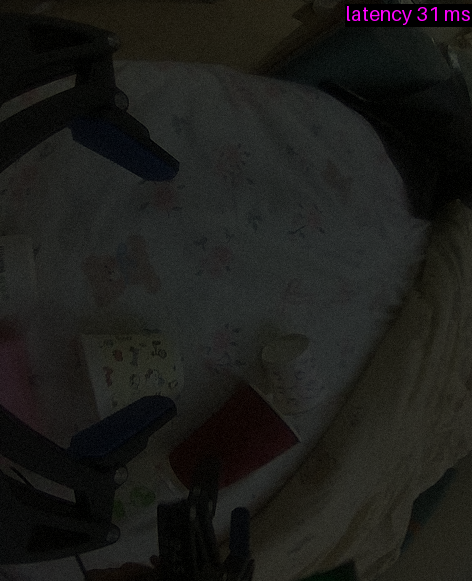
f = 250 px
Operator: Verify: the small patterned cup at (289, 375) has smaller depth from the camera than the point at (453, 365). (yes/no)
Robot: yes
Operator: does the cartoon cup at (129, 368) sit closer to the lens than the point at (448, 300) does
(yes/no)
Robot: yes
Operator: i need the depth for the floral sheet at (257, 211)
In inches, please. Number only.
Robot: 9.7
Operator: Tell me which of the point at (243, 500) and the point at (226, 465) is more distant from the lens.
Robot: point at (243, 500)
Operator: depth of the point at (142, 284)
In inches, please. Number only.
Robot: 7.9
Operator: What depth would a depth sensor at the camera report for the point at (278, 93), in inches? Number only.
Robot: 9.1
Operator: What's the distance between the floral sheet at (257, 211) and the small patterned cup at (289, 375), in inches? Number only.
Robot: 6.4
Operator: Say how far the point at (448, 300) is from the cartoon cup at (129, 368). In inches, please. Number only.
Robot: 21.8
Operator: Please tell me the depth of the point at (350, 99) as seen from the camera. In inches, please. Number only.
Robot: 10.9
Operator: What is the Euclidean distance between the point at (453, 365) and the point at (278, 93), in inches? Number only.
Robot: 26.4
